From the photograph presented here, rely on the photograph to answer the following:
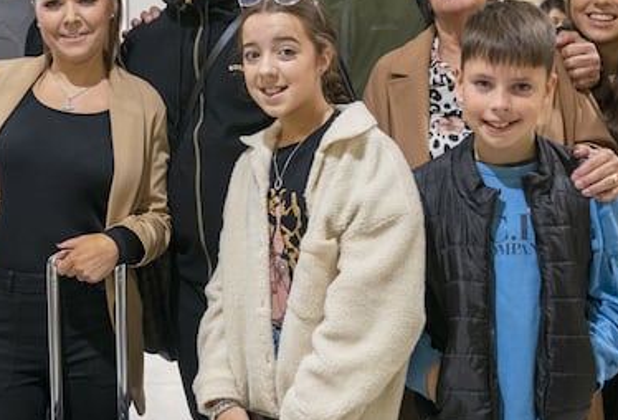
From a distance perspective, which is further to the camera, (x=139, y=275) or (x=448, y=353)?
(x=139, y=275)

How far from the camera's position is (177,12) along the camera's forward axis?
223 centimetres

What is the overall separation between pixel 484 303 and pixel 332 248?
0.30 metres

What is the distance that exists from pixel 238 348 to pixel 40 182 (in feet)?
1.75

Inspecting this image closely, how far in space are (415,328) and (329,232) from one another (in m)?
0.23

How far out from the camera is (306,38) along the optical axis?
1816 mm

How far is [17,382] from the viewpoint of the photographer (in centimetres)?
200

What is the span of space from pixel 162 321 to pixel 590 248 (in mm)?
972

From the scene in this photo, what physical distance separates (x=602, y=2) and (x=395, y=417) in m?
1.01

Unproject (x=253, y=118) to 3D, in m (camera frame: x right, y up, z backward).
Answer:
(-0.12, 0.20, -2.08)

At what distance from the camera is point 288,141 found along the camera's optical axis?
1.91 meters

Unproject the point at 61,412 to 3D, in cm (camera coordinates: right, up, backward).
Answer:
(-50, -41, -196)

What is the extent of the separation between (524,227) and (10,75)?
1122 millimetres

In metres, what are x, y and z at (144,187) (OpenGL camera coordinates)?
(-0.35, 0.05, -2.04)

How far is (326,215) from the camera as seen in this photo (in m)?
1.76

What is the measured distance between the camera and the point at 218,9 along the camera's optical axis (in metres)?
2.20

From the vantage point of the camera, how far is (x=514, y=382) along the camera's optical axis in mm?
1818

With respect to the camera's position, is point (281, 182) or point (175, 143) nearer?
point (281, 182)

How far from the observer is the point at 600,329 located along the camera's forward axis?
1843 mm

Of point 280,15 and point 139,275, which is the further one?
point 139,275

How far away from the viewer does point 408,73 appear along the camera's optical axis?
82.9 inches
